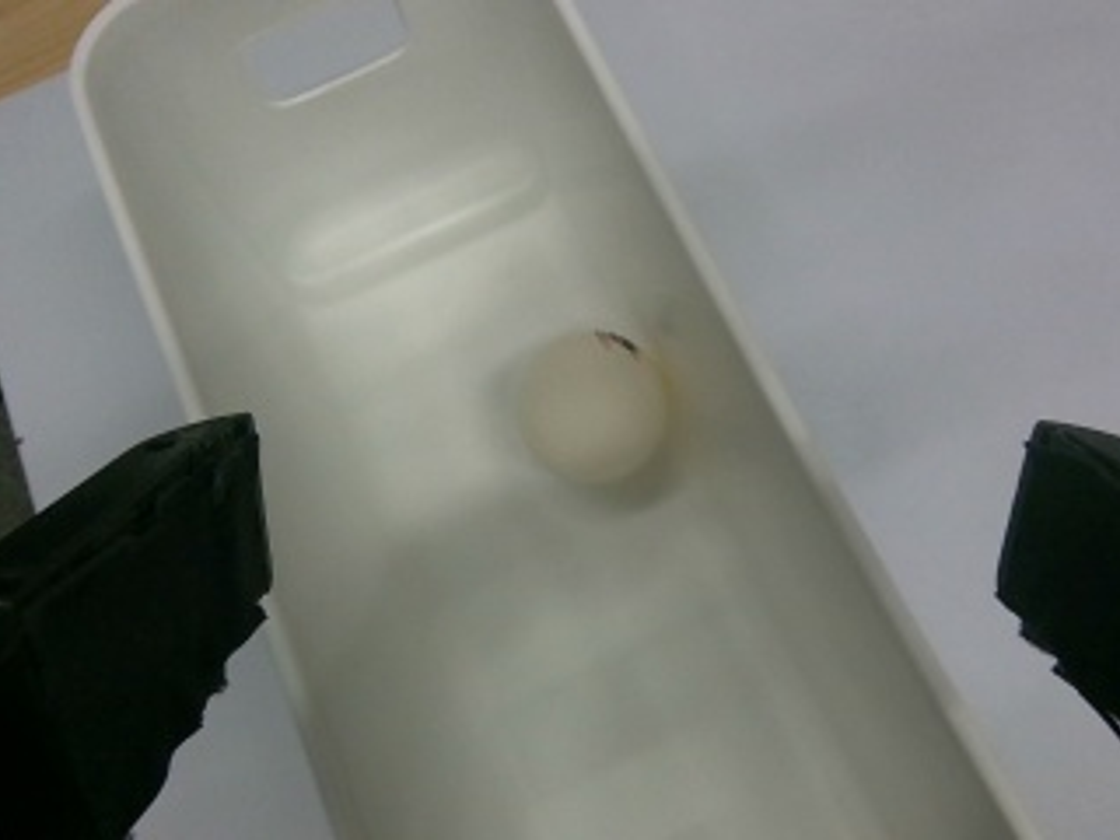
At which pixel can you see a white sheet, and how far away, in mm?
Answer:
(1009, 225), 227 mm
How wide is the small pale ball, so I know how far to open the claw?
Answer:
45 mm, roughly.
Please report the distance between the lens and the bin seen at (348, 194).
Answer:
About 230 mm from the camera.
